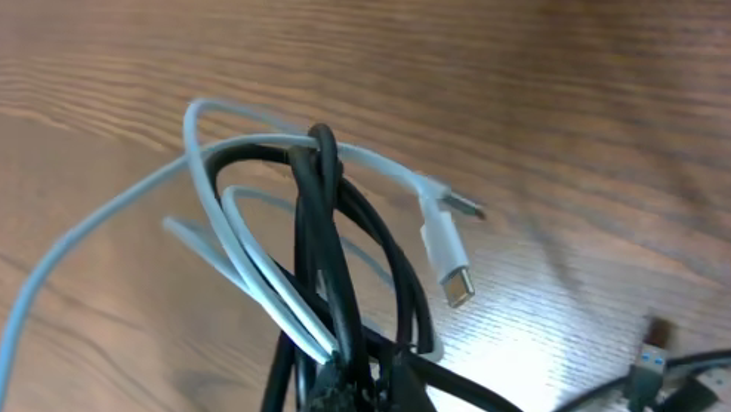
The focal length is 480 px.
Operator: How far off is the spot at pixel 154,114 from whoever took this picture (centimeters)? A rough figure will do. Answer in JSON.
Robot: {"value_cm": 44}
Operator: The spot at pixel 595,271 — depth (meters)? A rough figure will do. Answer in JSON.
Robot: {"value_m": 0.27}
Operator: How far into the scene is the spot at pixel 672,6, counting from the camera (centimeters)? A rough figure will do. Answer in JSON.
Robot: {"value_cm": 24}
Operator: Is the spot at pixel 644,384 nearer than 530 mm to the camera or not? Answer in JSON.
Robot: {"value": true}
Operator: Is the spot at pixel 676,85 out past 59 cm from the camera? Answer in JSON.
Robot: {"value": false}
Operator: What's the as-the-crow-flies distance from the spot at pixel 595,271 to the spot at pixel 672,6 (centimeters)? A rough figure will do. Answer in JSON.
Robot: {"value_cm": 14}
